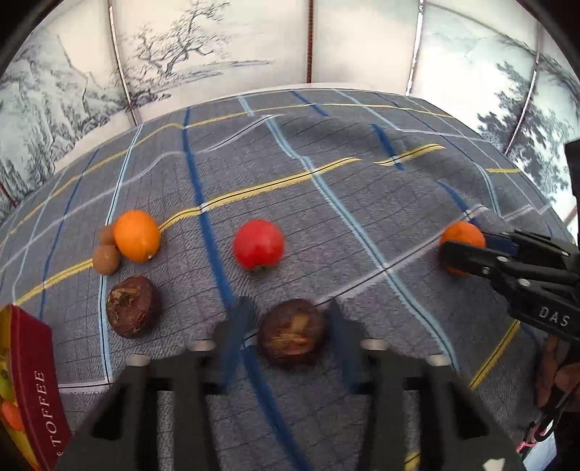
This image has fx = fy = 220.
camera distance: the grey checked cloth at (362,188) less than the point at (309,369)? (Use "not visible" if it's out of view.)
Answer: no
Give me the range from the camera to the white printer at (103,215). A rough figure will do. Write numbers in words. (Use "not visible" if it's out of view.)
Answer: not visible
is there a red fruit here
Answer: yes
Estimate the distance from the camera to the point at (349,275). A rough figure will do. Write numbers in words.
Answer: fourteen centimetres
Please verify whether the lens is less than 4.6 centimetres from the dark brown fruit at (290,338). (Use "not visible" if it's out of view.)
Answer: no
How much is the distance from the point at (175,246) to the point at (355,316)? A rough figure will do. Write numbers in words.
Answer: fourteen centimetres
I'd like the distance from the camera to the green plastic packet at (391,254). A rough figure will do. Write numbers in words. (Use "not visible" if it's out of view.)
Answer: not visible
